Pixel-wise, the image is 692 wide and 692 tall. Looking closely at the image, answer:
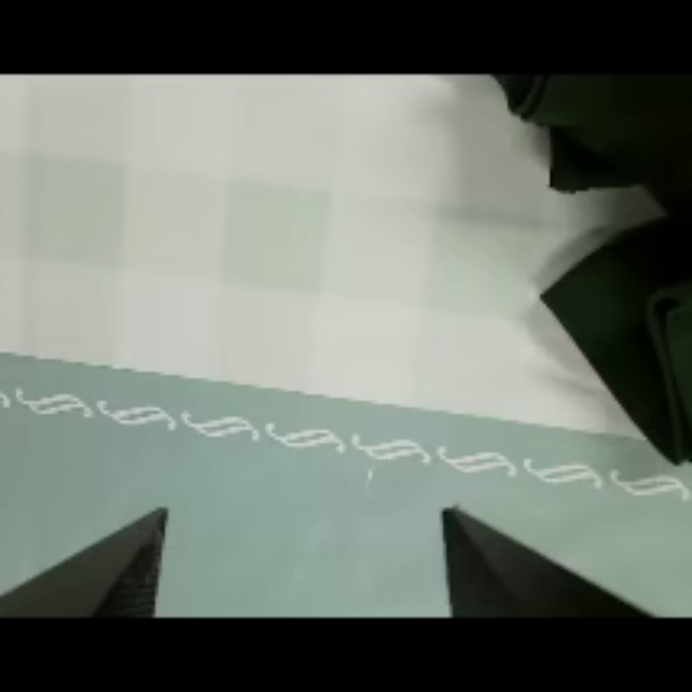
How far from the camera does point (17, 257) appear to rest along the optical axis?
291 millimetres

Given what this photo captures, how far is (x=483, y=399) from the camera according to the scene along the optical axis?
30.3 cm

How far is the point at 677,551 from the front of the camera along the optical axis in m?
0.314

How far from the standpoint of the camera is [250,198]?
28.8 cm

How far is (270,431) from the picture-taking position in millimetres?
305

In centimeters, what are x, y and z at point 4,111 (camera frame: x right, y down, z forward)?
(-13.0, -9.0, 28.2)

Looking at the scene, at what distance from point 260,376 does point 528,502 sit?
0.123 m

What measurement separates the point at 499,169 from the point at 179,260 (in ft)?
0.418

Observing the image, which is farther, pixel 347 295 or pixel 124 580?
pixel 347 295

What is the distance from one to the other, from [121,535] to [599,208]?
0.214 metres

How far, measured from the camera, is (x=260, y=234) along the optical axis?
0.291 m

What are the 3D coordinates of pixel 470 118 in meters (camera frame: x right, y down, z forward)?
(0.046, -0.084, 0.284)

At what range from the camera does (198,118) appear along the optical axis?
283 millimetres

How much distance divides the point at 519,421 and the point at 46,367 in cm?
19.5

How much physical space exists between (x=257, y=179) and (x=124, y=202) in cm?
5.3

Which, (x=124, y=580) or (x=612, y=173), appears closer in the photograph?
(x=124, y=580)

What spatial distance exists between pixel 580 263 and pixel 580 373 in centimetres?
4.4

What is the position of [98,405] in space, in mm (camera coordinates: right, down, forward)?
(-103, 25, 303)

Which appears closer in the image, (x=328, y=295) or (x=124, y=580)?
(x=124, y=580)

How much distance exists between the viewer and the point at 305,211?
28.9cm

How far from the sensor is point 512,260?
0.293m
